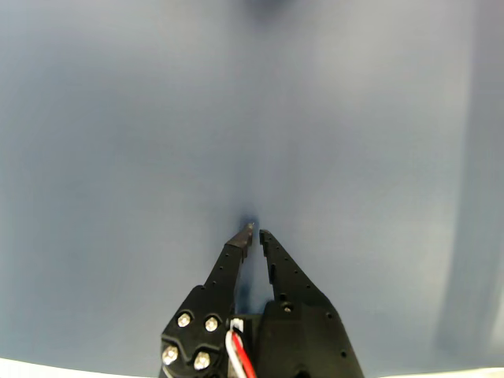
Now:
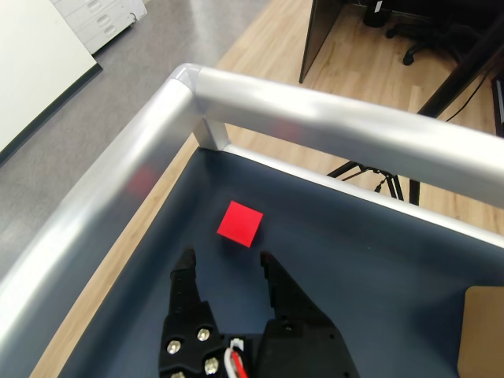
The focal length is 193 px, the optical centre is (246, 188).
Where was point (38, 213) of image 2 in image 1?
out of view
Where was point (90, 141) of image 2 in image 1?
out of view
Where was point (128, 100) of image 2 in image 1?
out of view
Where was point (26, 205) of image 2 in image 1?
out of view
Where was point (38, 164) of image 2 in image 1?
out of view
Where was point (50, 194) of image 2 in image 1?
out of view
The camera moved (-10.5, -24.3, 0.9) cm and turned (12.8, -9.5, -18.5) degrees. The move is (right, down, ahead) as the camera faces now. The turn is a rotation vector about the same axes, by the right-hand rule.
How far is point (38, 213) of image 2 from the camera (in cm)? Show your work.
In image 1: out of view, so can't triangulate
Estimated depth: about 101.8 cm
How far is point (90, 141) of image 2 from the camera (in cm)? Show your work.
In image 1: out of view, so can't triangulate
Estimated depth: about 111.4 cm
